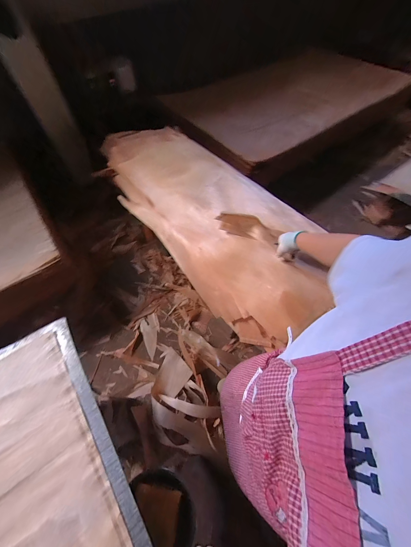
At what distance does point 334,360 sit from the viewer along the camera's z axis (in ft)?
0.778

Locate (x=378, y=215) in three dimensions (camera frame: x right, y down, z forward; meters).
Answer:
(0.913, -0.308, 1.129)

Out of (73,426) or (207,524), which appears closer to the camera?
(73,426)

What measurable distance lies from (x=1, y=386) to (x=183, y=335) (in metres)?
0.979

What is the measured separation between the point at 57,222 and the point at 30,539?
210.0 centimetres

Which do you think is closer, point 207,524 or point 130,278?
point 207,524

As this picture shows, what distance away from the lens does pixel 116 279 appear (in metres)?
1.693

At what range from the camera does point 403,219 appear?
1.081m

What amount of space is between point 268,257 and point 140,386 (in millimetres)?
1057

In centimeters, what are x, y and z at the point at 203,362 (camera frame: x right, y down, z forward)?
(-1.3, 56.8, 136.3)

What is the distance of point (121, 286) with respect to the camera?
1.663 m

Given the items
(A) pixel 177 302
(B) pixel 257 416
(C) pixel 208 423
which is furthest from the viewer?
(A) pixel 177 302

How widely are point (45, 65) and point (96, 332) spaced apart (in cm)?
206.0

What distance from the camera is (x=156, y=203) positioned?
1065 millimetres

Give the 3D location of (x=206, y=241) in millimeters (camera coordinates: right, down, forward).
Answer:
(2, -134, 887)

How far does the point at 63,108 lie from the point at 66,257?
139.7 cm

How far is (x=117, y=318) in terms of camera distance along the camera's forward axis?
1.561 meters

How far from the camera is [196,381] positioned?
1.272 m

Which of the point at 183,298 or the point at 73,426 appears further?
the point at 183,298

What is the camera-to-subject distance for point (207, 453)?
3.482 feet

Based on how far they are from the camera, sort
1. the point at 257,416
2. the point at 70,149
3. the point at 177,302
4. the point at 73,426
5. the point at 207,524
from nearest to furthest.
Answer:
the point at 257,416, the point at 73,426, the point at 207,524, the point at 177,302, the point at 70,149

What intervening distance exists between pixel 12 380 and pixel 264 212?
994 millimetres

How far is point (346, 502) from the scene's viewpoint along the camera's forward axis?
18.7cm
